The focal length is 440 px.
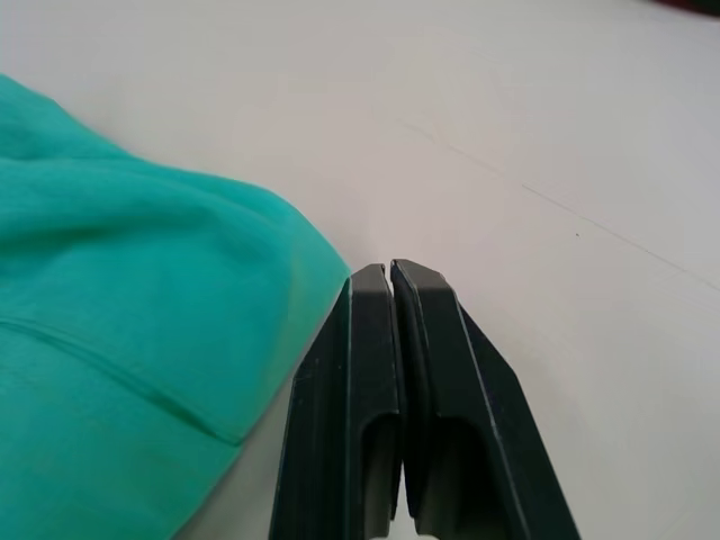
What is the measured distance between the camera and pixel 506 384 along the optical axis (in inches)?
2.44

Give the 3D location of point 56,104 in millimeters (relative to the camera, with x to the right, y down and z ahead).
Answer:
(-124, -70, 183)

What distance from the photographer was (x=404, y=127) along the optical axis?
18.6 cm

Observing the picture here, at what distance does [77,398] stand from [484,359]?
102 millimetres

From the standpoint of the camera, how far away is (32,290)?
0.128 m

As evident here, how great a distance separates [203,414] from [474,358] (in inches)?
2.97

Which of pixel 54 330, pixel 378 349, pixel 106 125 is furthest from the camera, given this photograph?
pixel 106 125

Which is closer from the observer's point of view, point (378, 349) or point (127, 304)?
point (378, 349)

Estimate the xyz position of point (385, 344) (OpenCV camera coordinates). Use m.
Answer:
(0.005, 0.011, 0.065)

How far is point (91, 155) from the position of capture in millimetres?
159

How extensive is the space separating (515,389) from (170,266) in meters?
0.102

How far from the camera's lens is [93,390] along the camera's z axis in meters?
0.111

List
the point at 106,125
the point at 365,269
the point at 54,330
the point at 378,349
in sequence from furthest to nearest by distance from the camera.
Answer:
1. the point at 106,125
2. the point at 54,330
3. the point at 365,269
4. the point at 378,349

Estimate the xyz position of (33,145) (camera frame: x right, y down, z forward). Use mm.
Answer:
(-119, -46, 161)

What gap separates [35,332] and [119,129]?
8.6 centimetres

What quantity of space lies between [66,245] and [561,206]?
0.167 metres

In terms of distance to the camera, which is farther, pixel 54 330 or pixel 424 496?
pixel 54 330

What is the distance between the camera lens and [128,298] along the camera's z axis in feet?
0.405

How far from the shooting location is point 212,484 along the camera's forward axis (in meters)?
0.106

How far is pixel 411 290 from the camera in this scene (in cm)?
7.3

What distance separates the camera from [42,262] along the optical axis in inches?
5.17
